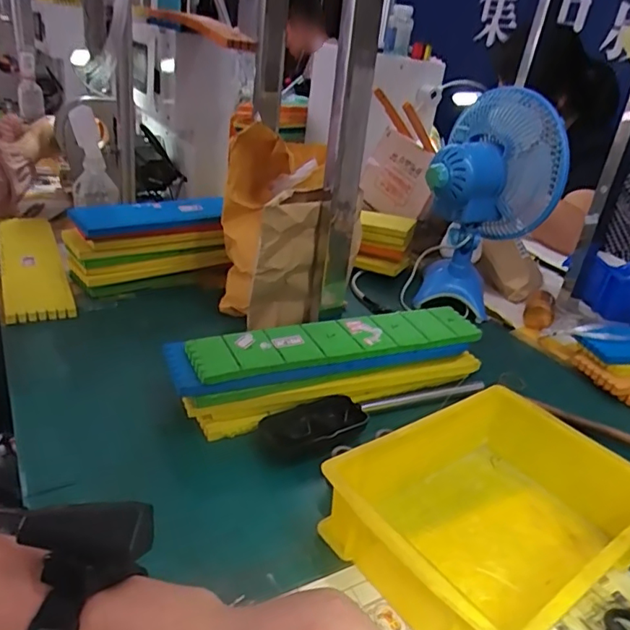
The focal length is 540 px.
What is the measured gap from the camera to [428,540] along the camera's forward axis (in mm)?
448

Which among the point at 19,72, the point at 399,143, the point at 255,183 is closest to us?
the point at 255,183

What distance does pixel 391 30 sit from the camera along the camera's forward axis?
109.4cm

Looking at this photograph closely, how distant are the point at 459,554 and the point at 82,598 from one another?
0.29m

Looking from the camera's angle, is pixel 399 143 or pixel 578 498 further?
pixel 399 143

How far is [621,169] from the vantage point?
2.657 ft

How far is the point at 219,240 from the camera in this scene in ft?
2.67

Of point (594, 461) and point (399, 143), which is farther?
point (399, 143)

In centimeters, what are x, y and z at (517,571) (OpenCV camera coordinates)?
(16.0, 20.2, 42.6)

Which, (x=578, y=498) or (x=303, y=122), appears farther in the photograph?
(x=303, y=122)

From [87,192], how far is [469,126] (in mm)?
574

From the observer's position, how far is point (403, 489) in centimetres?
49.3

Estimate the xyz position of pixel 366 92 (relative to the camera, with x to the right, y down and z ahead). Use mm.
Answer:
(52, -222, 537)

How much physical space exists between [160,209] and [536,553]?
2.090 ft

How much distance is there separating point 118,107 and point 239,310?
59.1 centimetres

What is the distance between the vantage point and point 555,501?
0.51m

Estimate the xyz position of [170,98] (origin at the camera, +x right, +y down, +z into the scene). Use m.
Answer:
(-0.273, -0.408, 1.014)

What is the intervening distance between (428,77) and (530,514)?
0.89 m

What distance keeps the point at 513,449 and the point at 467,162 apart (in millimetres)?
396

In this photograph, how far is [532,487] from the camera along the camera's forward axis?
20.43 inches

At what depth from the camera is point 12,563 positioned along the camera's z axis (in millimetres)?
318

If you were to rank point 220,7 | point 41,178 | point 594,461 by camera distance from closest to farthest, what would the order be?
point 594,461 → point 220,7 → point 41,178

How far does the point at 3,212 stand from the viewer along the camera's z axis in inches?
35.46
